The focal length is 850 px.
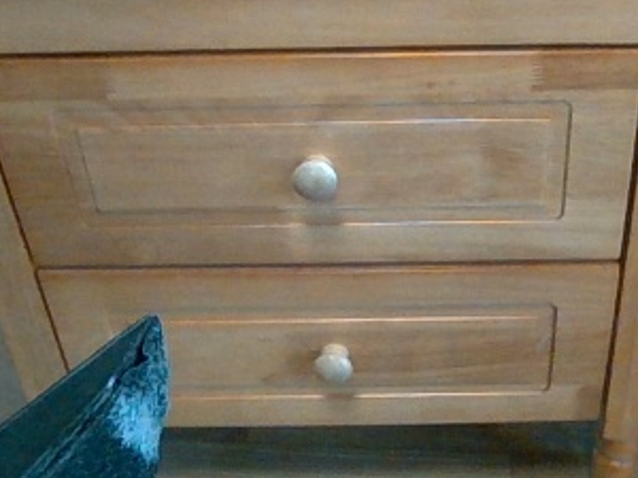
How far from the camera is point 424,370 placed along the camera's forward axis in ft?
1.929

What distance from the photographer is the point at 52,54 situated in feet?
1.555

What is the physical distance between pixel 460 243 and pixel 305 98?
0.438 ft

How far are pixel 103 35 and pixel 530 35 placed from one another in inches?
8.95

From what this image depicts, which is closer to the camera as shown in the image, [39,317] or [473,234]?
[473,234]

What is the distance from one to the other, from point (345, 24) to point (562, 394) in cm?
31.2

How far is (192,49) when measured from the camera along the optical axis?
46.0 centimetres

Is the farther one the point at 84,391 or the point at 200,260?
the point at 200,260

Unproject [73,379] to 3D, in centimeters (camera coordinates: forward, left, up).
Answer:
(9.1, 2.4, -1.4)

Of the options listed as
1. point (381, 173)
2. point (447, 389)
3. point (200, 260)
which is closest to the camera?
point (381, 173)

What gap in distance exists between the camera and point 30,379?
62.3cm

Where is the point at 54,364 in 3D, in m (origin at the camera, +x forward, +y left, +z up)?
(0.612, 0.177, -0.083)

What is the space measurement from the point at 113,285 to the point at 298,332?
122 millimetres

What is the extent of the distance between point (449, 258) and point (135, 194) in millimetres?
194

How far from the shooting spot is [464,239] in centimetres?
51.6

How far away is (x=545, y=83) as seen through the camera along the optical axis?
0.447 m

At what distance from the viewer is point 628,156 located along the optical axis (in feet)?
1.536

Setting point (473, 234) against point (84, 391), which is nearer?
point (84, 391)

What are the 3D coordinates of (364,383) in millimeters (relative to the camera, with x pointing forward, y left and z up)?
(600, -33, -99)

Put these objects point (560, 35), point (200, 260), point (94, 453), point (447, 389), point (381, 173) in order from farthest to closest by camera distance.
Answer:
point (447, 389) > point (200, 260) > point (381, 173) > point (560, 35) > point (94, 453)

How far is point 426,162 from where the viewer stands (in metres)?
0.485

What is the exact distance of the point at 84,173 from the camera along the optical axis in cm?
51.5

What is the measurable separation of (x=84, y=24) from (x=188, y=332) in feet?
0.723
